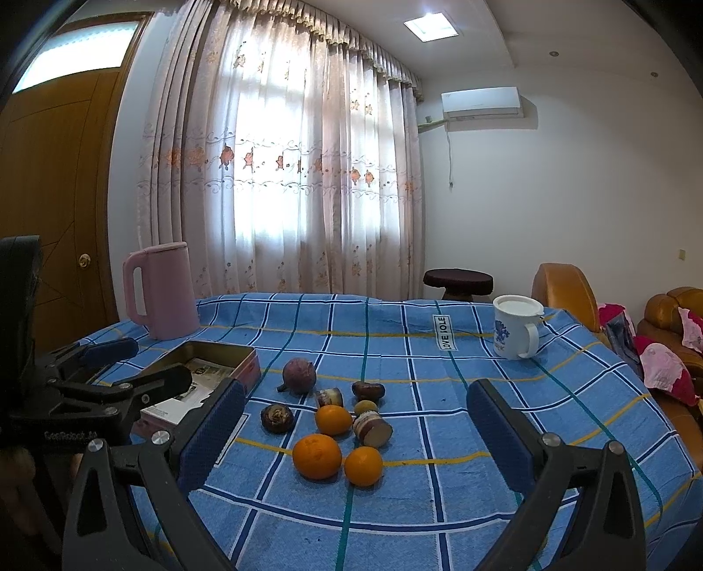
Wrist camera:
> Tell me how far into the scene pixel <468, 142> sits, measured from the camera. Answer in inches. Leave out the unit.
84.5
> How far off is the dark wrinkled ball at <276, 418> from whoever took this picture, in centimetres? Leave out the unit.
27.5
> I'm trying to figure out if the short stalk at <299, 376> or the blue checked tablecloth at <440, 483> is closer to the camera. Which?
blue checked tablecloth
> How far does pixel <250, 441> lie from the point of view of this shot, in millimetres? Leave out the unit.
257
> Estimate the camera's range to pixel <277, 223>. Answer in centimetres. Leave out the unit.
141.8
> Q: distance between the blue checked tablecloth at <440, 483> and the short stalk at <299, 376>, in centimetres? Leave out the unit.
21.8
